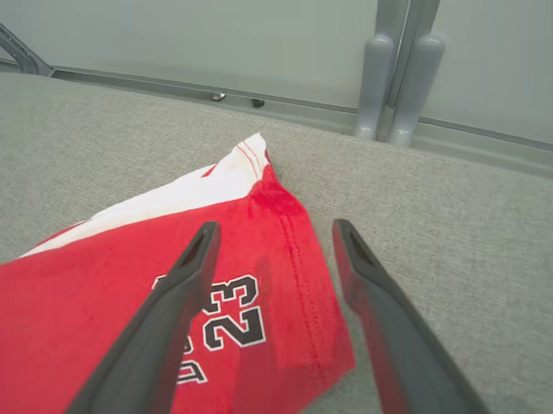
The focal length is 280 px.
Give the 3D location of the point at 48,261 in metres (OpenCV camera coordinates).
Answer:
(-0.162, 0.039, 0.193)

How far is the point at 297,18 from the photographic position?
415 millimetres

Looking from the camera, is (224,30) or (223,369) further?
(224,30)

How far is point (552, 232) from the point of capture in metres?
0.166

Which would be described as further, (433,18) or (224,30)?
(224,30)

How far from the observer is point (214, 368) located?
0.151 m

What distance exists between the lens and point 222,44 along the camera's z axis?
0.509m

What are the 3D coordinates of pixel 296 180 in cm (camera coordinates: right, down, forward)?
(1.5, -1.9, 20.6)

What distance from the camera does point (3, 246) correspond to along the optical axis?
211 mm

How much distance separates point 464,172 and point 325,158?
0.089 m

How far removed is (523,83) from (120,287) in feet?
1.735

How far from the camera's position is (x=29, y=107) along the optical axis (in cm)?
29.0

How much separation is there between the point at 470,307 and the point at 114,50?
30.35 inches

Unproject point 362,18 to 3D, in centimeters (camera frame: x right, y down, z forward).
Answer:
(11.6, -25.5, 38.3)

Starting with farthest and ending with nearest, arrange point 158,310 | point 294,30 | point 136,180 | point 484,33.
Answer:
point 294,30 > point 484,33 > point 136,180 > point 158,310

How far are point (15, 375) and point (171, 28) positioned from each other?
55.9cm

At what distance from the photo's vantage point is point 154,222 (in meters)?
0.196

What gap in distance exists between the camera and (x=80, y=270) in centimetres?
18.5

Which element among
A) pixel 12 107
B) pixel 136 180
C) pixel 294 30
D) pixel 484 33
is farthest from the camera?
pixel 294 30

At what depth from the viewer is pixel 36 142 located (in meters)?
0.259

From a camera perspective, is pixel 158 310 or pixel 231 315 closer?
pixel 158 310

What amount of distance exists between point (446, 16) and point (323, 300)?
1.264ft

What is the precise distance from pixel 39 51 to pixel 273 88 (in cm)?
70.5
